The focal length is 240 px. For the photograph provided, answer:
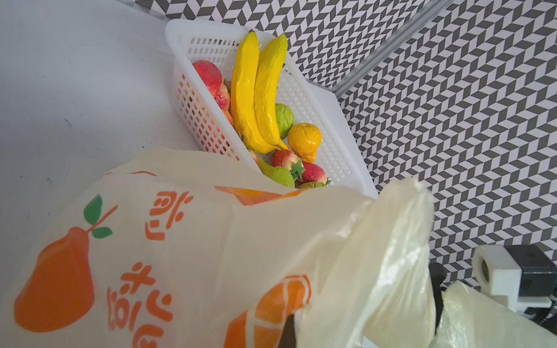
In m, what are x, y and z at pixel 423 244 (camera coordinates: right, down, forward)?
(0.058, 0.026, 0.092)

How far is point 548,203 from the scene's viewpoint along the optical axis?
21.89 inches

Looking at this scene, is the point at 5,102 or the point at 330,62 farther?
the point at 330,62

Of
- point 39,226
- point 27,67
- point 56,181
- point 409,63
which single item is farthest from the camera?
point 409,63

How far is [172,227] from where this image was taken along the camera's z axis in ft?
0.43

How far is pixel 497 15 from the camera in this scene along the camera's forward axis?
2.005 ft

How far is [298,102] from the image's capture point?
1.669 ft

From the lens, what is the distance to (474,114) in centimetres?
65.0

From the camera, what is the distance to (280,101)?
0.53 metres

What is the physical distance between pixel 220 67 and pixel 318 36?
0.36 metres

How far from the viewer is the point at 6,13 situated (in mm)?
307

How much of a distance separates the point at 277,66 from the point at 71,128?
0.29 meters

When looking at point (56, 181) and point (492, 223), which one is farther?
point (492, 223)

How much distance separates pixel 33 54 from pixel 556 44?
3.170 ft

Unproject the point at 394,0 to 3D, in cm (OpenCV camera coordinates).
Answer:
(30.7, -42.4, 64.4)

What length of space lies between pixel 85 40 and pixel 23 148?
0.558 ft

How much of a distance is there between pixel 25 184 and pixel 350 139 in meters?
0.74

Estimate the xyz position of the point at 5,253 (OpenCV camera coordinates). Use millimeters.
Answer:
(-228, 63, 217)

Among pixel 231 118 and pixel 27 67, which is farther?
pixel 231 118

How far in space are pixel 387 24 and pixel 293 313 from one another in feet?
2.75

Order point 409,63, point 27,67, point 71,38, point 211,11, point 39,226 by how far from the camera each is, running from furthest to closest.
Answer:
point 409,63 → point 211,11 → point 71,38 → point 27,67 → point 39,226

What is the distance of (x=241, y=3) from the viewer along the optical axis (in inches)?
20.38

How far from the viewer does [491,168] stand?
2.066 feet
